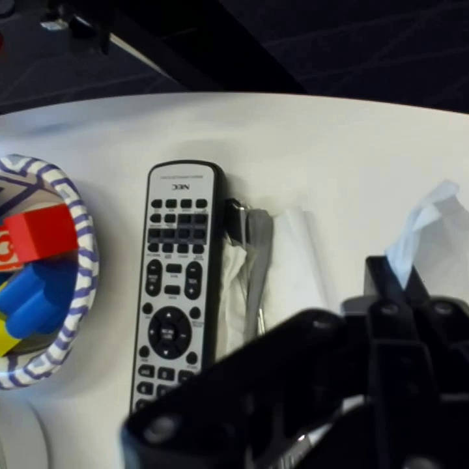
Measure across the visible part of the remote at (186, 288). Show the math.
Actual size ≈ 4.8 cm
Endpoints: (140, 284), (220, 291)
Apparent size = √((220 − 140)² + (291 − 284)²) = 80 px
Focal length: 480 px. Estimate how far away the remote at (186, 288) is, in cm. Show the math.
Depth = focal length × actual size / apparent size = 480 × 4.8 / 80 = 28.8 cm
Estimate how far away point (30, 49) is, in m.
1.47
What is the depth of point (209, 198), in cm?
26.7
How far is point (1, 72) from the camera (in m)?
1.51
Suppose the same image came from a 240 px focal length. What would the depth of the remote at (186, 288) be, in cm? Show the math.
Depth = focal length × actual size / apparent size = 240 × 4.8 / 80 = 14.4 cm
